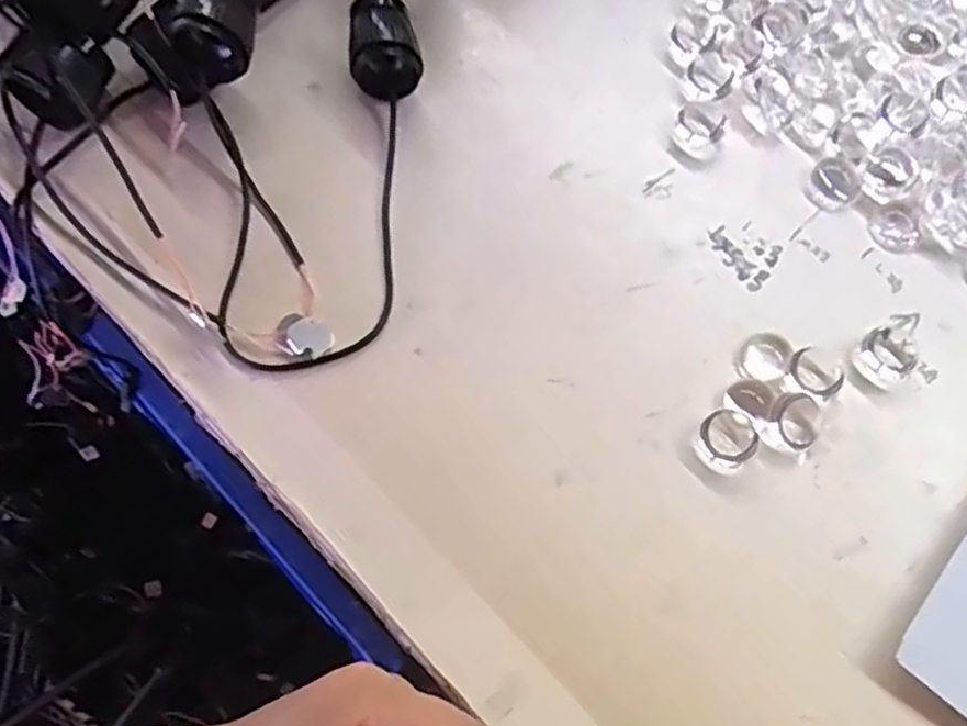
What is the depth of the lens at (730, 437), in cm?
28.0
